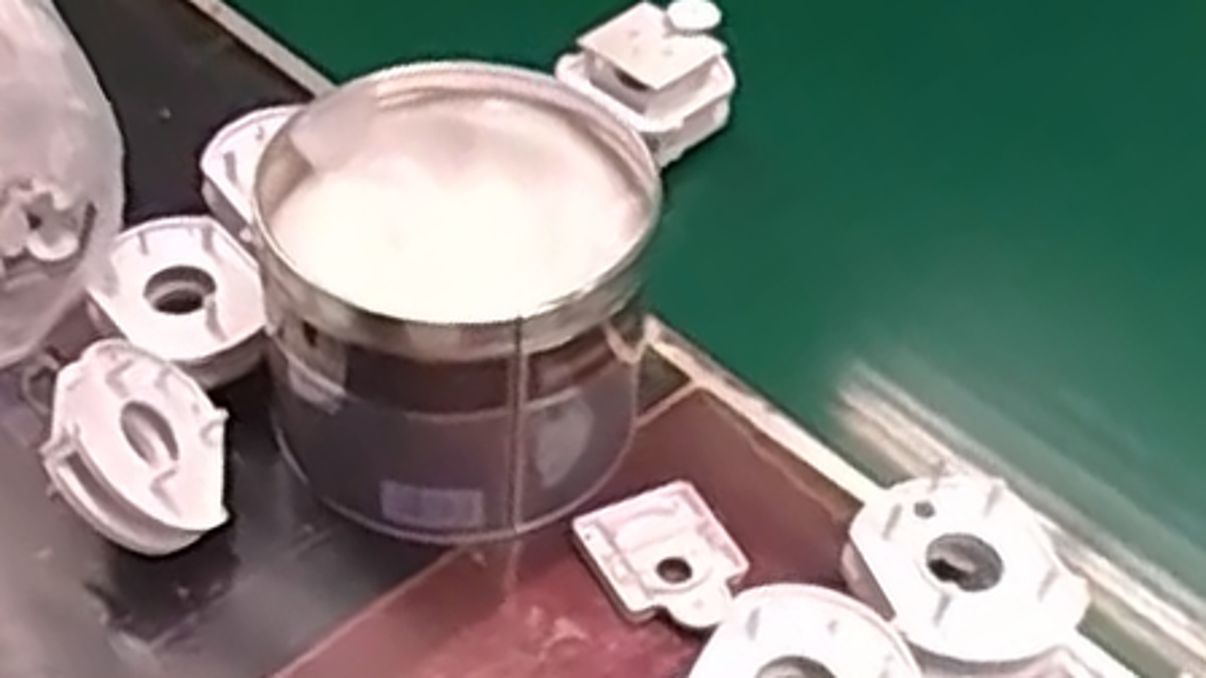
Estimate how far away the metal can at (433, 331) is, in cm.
57.0
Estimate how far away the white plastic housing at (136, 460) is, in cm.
56.0
